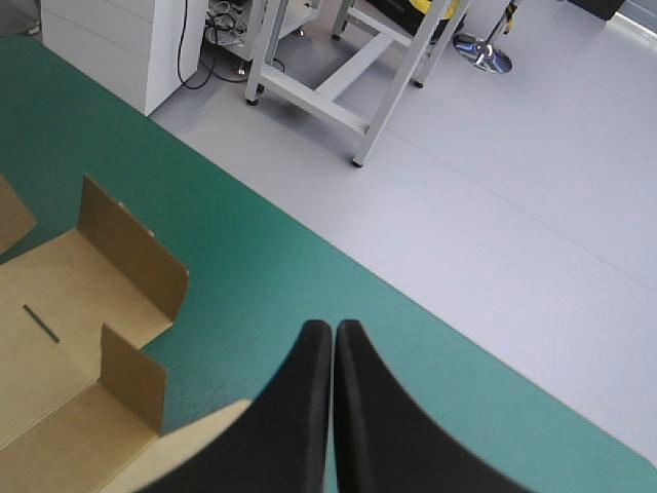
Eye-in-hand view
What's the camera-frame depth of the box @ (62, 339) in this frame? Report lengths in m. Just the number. 0.56
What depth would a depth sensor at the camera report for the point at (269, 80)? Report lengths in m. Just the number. 2.04
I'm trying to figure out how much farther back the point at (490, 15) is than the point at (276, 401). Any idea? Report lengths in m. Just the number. 3.63
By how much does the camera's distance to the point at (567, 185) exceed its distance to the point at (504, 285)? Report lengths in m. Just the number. 0.62
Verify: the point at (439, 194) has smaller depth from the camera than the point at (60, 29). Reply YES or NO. NO
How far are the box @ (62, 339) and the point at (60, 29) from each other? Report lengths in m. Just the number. 1.40
